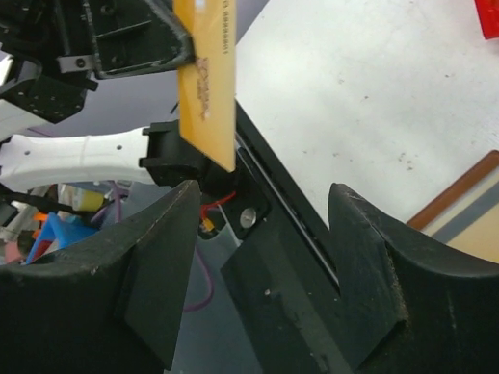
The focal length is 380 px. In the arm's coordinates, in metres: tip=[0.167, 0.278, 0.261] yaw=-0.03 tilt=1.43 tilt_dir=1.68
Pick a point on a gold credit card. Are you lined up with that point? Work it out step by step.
Gold credit card: pixel (205, 1)
Where the gripper would land if lowered straight down: (482, 274)
Gap right in the image ≈ -0.001 m
Gap up in the image ≈ 0.077 m
Image right, in the arm's axes = (cos(yaw), sin(yaw)) = (cos(-0.03), sin(-0.03)) = (1.000, -0.030)
Image up, in the arm's axes = (-sin(yaw), cos(yaw)) = (0.030, 1.000)
Move = gap right × image right + gap up × image up = -0.001 × (1.000, -0.030) + 0.077 × (0.030, 1.000) = (0.001, 0.077) m
Target = tip + move = (0.167, 0.278) + (0.001, 0.077) = (0.168, 0.355) m
Distance to move = √(0.001² + 0.077²) = 0.077 m
Lined up (within 0.02 m)? 0.077 ≥ 0.02, so no
